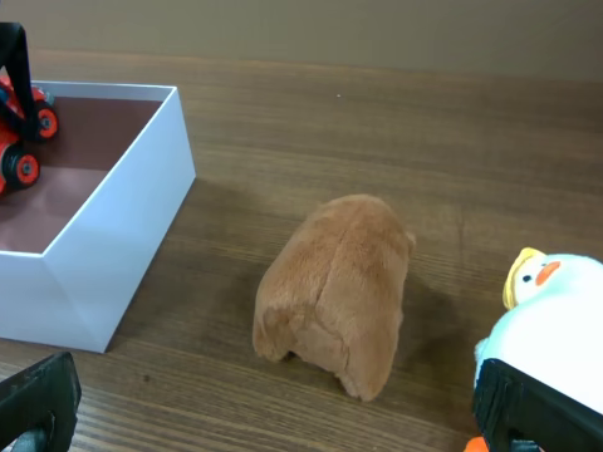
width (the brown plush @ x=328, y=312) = 7.2 centimetres
